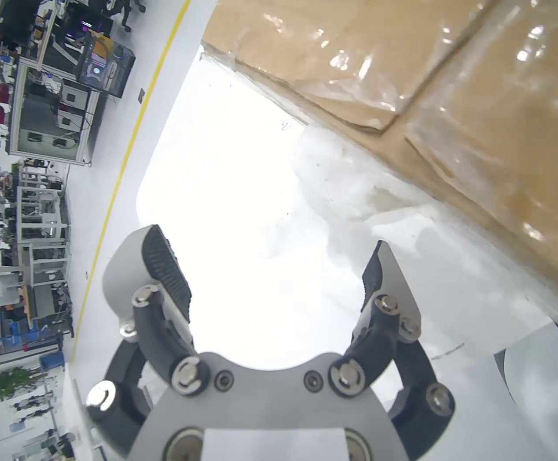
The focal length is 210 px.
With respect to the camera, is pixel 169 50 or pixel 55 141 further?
pixel 55 141

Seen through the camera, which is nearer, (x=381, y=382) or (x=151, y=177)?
(x=381, y=382)

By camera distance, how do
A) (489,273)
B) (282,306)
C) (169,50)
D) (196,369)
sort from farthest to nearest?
(169,50)
(282,306)
(489,273)
(196,369)

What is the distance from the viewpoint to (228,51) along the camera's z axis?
0.099 meters

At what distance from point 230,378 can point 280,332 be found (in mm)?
239

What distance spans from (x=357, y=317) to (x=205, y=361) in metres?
0.199

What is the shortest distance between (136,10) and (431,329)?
350.3 cm

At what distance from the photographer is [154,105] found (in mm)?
1709

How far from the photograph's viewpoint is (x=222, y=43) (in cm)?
10.1

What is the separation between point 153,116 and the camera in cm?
171.2

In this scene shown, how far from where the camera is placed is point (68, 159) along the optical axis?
2552mm

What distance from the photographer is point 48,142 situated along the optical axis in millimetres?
2362

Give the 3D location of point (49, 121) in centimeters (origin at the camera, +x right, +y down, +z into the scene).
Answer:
(-284.5, -135.4, 229.6)

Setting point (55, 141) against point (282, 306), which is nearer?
point (282, 306)

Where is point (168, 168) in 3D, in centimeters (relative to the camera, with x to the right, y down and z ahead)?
(-23.5, -13.2, 43.6)

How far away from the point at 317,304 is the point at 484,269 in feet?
0.519

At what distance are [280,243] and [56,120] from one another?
11.878 ft

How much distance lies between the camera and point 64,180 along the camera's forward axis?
387.0 centimetres

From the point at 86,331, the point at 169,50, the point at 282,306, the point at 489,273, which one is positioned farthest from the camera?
the point at 86,331

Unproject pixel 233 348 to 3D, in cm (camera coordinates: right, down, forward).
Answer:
(-7.5, 19.2, 33.4)

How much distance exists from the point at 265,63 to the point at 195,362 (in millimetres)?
117

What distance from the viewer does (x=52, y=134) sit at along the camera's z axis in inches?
92.62

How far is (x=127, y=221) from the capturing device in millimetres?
2035
